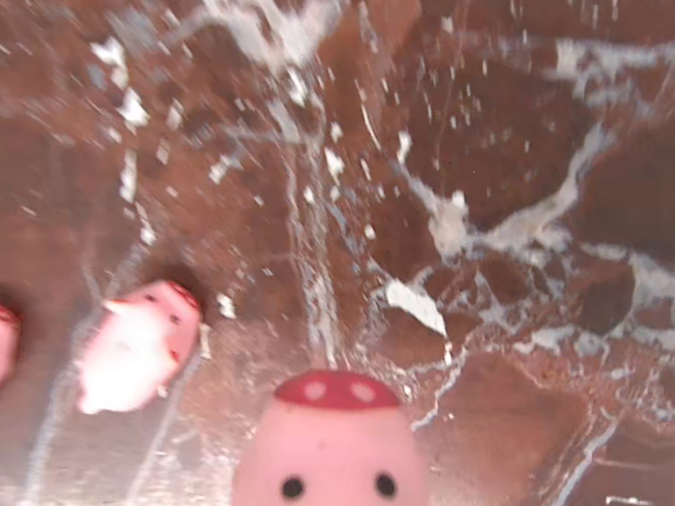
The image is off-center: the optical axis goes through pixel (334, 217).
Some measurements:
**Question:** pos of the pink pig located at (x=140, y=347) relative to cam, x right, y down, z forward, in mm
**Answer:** -62, 37, 212

